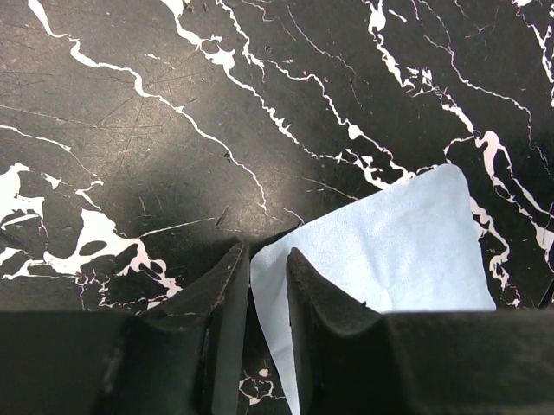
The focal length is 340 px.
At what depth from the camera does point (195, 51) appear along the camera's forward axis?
13.9cm

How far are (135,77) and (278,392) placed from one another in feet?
0.506

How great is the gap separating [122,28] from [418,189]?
0.156m

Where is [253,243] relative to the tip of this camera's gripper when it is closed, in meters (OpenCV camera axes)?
(-0.006, -0.004, 0.004)

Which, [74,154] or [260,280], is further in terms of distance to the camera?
[260,280]

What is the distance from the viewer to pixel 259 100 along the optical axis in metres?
0.149

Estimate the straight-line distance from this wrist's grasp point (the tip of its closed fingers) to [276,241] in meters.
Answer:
0.009

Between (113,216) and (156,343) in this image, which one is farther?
(113,216)

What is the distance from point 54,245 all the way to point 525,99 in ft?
0.847

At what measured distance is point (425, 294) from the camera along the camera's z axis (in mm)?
186

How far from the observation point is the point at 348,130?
0.538ft

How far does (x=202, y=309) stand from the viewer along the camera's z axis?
7.9 centimetres

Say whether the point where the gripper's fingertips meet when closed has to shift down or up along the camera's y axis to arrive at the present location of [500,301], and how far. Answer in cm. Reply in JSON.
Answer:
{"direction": "down", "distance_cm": 3.7}

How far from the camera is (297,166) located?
157 mm

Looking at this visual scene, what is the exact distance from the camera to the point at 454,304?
194 mm

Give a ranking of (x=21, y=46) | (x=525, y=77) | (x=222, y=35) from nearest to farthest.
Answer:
(x=21, y=46) < (x=222, y=35) < (x=525, y=77)

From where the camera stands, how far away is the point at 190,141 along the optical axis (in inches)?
5.54

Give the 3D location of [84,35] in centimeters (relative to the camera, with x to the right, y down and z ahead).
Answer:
(-7.0, -6.5, 12.5)

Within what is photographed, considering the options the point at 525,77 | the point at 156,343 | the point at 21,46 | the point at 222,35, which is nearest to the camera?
the point at 156,343

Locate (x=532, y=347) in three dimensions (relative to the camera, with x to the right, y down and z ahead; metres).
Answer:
(0.024, 0.013, 0.031)

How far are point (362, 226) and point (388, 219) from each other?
1.6 centimetres

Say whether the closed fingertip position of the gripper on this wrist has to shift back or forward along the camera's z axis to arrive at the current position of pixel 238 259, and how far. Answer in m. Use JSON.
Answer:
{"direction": "back", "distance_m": 0.028}

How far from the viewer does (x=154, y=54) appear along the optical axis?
0.134m

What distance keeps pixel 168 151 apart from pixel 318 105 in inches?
2.82

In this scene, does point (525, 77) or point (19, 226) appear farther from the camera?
point (525, 77)

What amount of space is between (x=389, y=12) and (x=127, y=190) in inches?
5.93

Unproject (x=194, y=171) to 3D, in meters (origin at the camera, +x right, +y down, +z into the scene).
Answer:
(-0.032, -0.016, 0.142)
